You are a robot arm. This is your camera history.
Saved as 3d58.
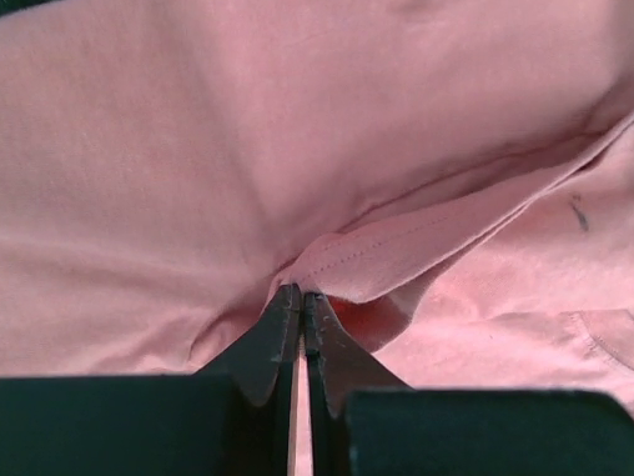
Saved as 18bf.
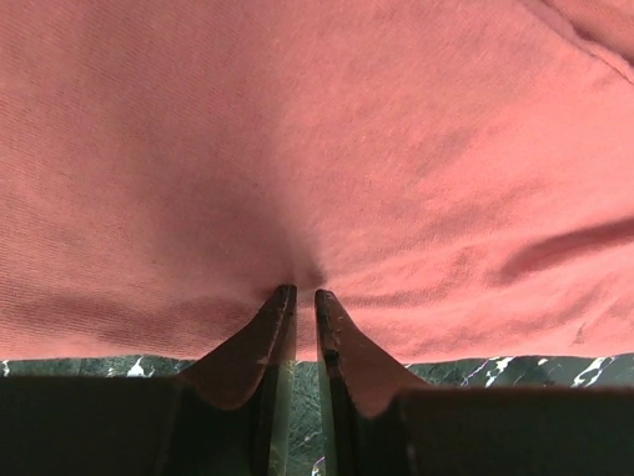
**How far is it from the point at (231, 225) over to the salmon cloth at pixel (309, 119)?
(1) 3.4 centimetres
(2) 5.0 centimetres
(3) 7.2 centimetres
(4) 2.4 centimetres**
1

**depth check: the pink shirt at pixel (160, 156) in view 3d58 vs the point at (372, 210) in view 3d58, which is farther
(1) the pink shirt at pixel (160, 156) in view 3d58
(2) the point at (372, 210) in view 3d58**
2

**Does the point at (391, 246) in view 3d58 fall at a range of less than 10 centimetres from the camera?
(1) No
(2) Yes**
1

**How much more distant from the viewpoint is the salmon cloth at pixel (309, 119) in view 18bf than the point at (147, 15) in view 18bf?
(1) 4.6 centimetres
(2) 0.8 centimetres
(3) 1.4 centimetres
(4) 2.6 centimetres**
4

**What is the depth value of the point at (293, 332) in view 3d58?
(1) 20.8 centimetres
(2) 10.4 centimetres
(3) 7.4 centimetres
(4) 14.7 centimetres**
2

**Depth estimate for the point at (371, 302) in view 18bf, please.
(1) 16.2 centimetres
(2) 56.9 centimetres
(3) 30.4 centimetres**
1

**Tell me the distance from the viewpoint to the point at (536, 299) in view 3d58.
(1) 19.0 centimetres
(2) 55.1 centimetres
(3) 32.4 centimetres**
1

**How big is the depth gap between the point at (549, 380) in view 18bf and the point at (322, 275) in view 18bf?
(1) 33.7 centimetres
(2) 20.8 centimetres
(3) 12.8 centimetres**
3

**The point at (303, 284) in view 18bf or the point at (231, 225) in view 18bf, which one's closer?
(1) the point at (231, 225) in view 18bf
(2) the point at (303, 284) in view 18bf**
1

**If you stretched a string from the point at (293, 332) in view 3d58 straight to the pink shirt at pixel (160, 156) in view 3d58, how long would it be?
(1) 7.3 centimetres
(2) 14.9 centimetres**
1

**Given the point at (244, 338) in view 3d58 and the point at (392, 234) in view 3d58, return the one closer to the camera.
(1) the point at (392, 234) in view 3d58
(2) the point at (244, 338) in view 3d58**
2

